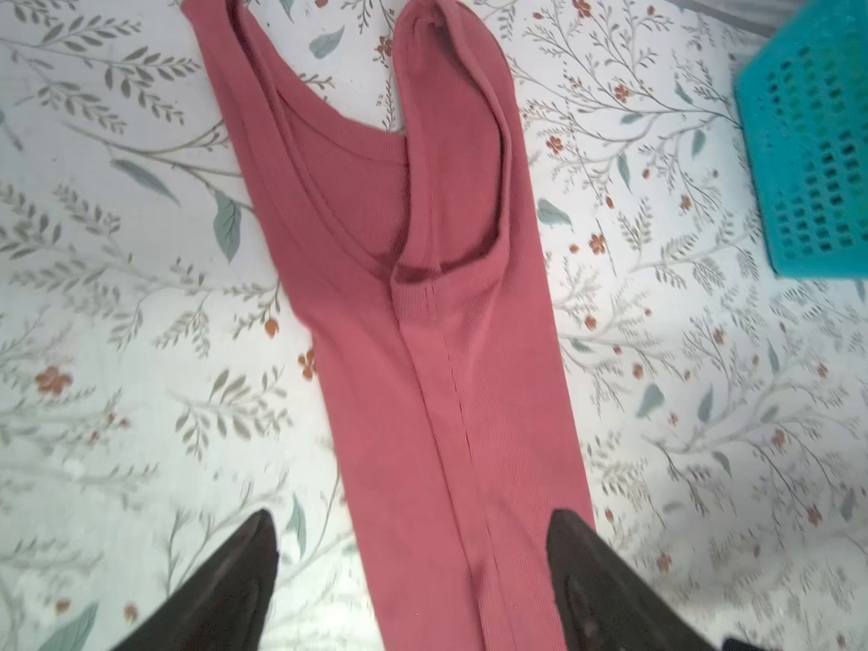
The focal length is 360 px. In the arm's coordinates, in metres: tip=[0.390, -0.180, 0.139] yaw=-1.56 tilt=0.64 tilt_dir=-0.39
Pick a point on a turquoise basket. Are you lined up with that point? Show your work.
Turquoise basket: pixel (850, 215)
Spot straight below the gripper: (351, 438)
Offset right in the picture ≈ 0.369 m
Offset up in the picture ≈ 0.148 m
Picture right, in the arm's axes = (cos(yaw), sin(yaw)) = (cos(-1.56), sin(-1.56)) = (0.011, -1.000)
Picture up, in the arm's axes = (-sin(yaw), cos(yaw)) = (1.000, 0.011)
Move = offset right · picture right + offset up · picture up = 0.369 · (0.011, -1.000) + 0.148 · (1.000, 0.011) = (0.152, -0.367) m
Target = tip + move = (0.390, -0.180) + (0.152, -0.367) = (0.542, -0.547) m
Distance to move = √(0.152² + (-0.367)²) = 0.397 m
Lined up (within 0.02 m)? 0.397 ≥ 0.02, so no
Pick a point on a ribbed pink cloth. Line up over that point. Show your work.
Ribbed pink cloth: pixel (398, 222)
Spot straight below the gripper: (351, 438)
Offset right in the picture ≈ 0.028 m
Offset up in the picture ≈ 0.131 m
Picture right, in the arm's axes = (cos(yaw), sin(yaw)) = (cos(-1.56), sin(-1.56)) = (0.011, -1.000)
Picture up, in the arm's axes = (-sin(yaw), cos(yaw)) = (1.000, 0.011)
Move = offset right · picture right + offset up · picture up = 0.028 · (0.011, -1.000) + 0.131 · (1.000, 0.011) = (0.131, -0.027) m
Target = tip + move = (0.390, -0.180) + (0.131, -0.027) = (0.521, -0.207) m
Distance to move = √(0.131² + (-0.027)²) = 0.134 m
Lined up to begin with (within 0.02 m)? 0.134 ≥ 0.02, so no
